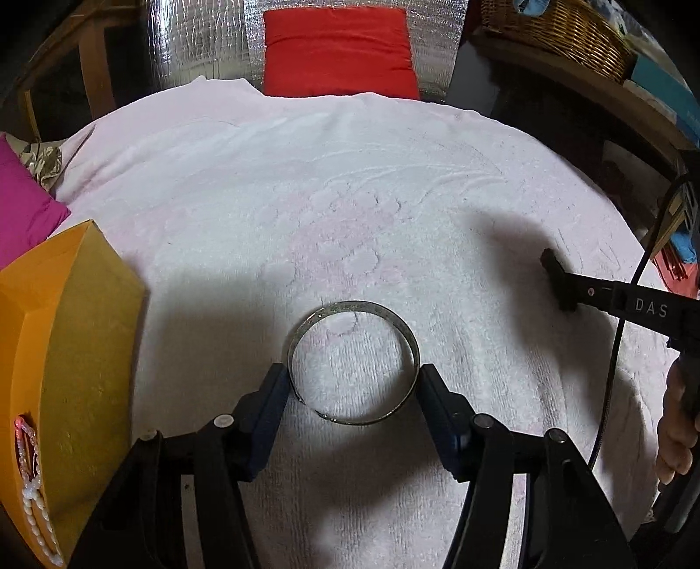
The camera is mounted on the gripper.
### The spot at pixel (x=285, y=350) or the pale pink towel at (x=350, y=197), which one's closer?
spot at pixel (x=285, y=350)

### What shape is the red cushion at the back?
The red cushion is roughly rectangular.

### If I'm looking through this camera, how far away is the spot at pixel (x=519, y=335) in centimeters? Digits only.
13.7

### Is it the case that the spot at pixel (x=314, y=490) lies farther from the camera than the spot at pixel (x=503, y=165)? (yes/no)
no

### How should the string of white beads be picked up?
Gently, without tugging the string

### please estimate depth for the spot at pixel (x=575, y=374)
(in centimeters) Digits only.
12.3

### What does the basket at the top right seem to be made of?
Woven wicker

